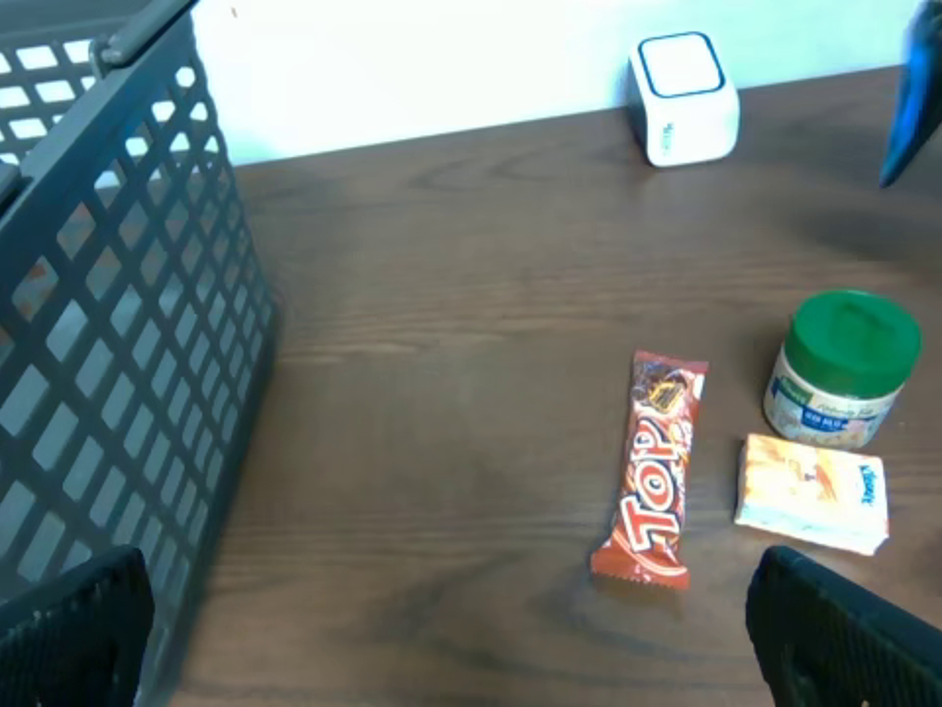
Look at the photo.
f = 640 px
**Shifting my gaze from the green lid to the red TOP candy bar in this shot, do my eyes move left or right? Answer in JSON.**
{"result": "left"}

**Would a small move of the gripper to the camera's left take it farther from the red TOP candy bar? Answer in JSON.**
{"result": "yes"}

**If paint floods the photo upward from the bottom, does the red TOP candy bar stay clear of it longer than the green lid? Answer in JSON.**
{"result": "no"}

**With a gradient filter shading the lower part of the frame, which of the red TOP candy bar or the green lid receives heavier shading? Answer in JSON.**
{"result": "the red TOP candy bar"}

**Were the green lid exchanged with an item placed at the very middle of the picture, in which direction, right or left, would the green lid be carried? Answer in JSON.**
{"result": "left"}

